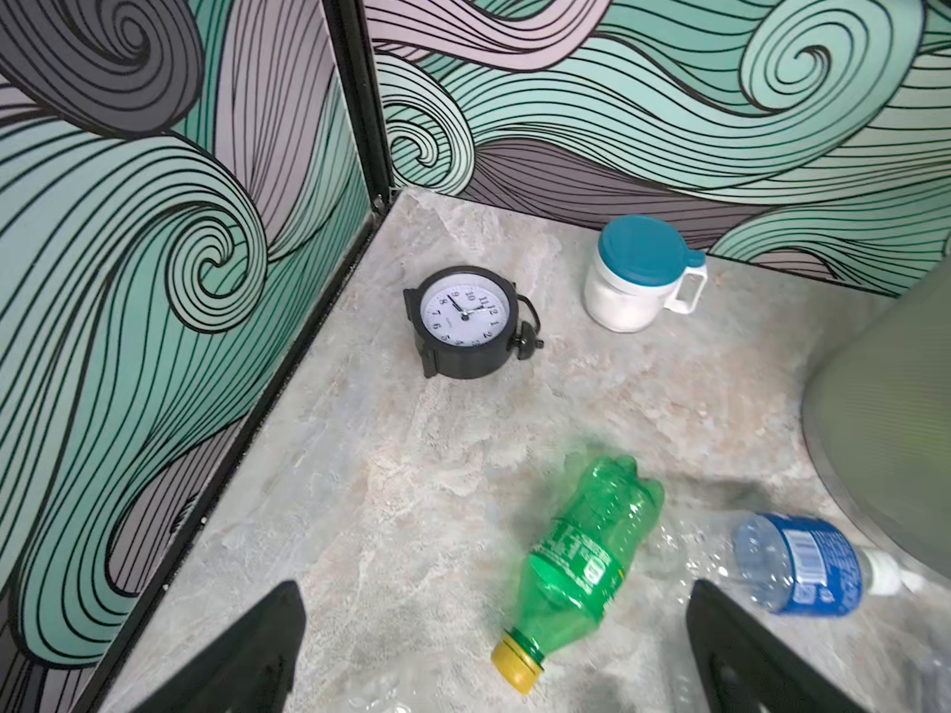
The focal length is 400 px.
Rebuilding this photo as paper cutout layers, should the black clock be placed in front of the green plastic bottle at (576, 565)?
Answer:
No.
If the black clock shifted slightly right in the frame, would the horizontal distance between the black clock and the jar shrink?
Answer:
Yes.
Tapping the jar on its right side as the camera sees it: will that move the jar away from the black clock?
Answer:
No.
